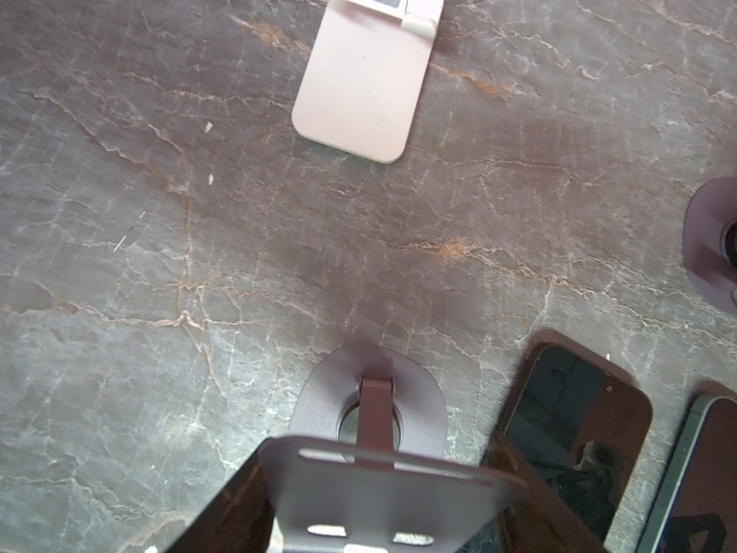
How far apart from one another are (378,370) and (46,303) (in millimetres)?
178

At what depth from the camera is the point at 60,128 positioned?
181 mm

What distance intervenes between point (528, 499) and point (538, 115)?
0.653ft

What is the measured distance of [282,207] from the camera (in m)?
0.180

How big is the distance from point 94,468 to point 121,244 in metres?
0.108

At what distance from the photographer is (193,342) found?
171 millimetres

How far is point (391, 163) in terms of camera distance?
18.3 cm

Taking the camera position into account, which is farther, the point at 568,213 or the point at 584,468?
the point at 568,213

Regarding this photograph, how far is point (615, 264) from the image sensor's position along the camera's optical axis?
18.1cm

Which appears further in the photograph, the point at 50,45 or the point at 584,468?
the point at 50,45

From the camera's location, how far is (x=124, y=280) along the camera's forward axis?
0.570 ft

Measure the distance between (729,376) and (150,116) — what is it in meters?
0.369

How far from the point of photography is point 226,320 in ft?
0.567

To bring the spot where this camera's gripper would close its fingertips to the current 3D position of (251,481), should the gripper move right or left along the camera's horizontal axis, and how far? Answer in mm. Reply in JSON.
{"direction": "left", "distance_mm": 32}

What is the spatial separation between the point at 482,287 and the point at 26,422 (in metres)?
0.247

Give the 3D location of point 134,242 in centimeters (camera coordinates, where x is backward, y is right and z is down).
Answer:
(-17.6, -12.7, -1.8)

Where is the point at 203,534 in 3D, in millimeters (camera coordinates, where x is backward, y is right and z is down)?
(-63, -32, 48)

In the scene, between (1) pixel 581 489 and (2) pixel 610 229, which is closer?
(1) pixel 581 489

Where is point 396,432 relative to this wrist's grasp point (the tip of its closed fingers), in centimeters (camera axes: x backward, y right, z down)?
(-6.6, 1.0, 2.6)

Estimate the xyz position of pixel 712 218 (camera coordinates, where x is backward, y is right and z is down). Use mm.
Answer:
(-184, 217, -34)

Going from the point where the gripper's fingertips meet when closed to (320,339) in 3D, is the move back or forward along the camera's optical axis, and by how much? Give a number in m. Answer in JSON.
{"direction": "forward", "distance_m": 0.077}

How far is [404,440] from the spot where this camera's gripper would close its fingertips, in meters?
0.079

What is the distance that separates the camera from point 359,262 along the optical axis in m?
0.177

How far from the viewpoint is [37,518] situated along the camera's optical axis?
0.162 metres

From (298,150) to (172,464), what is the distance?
0.559 feet
